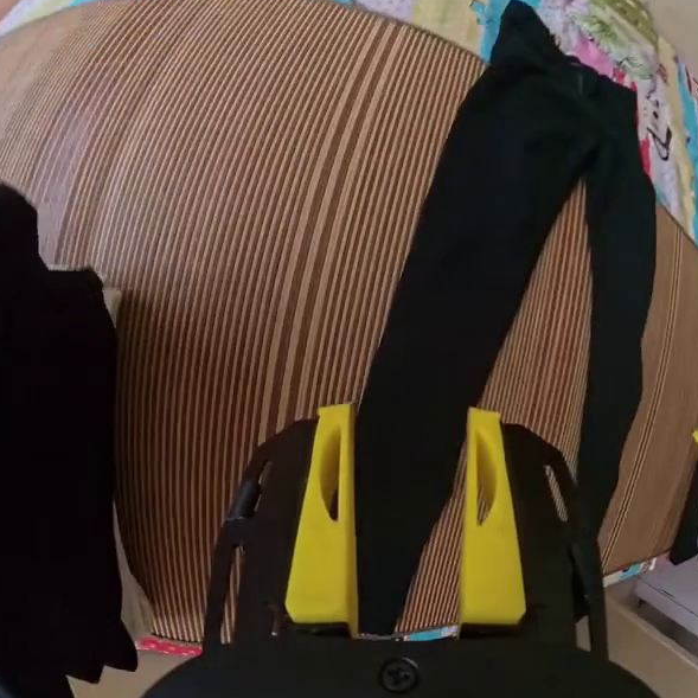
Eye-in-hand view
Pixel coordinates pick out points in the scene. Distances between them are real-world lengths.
> Distance, the point at (234, 275) to the point at (697, 249)?
~866 mm
> distance camera the brown striped mat @ (232, 191)
~301 mm
> What's the camera's distance to the point at (202, 503)?
~304 mm
> What is the distance between the camera and the black pants @ (505, 226)?
~350 mm
> which is deeper the point at (548, 358) or the point at (250, 204)
The point at (548, 358)
> Please tell me the depth of the point at (234, 275) as seen from the camera.
~306 mm
> Camera-to-point at (697, 249) range?
~452 mm
